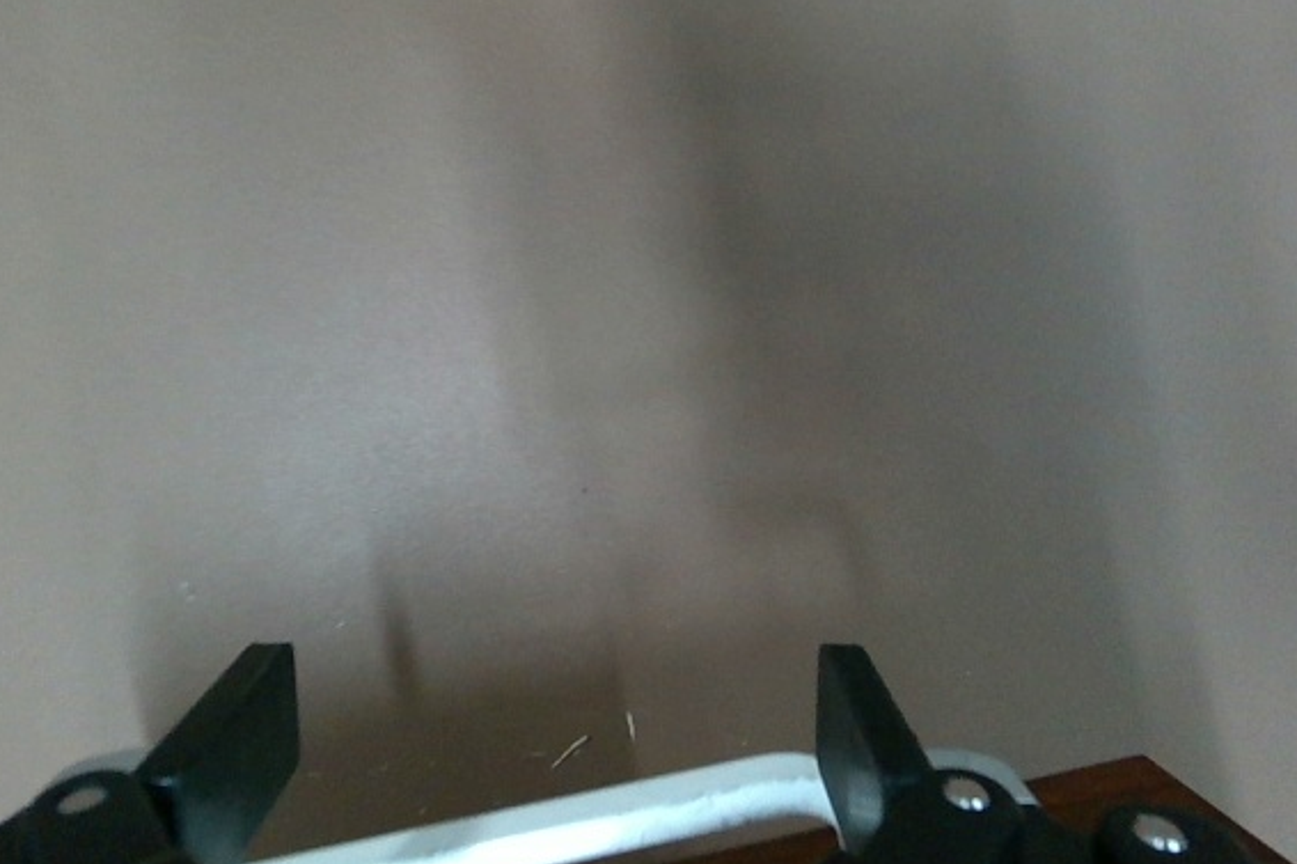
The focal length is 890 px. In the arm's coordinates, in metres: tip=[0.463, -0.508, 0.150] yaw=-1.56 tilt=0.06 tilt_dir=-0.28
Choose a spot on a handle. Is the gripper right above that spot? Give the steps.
Handle: pixel (562, 828)
Going straight down, the gripper lands at: (580, 486)
Offset right in the image: about -0.001 m
Offset up in the image: about -0.038 m
Image right, in the arm's axes = (cos(yaw), sin(yaw)) = (cos(-1.56), sin(-1.56)) = (0.011, -1.000)
Image up, in the arm's axes = (-sin(yaw), cos(yaw)) = (1.000, 0.011)
Move = offset right * image right + offset up * image up = -0.001 * (0.011, -1.000) + (-0.038) * (1.000, 0.011) = (-0.038, 0.001) m
New position = tip + move = (0.463, -0.508) + (-0.038, 0.001) = (0.425, -0.507) m
Length of the move = sqrt((-0.038)^2 + 0.001^2) = 0.038 m
Lined up (within 0.02 m)? 0.038 >= 0.02, so no
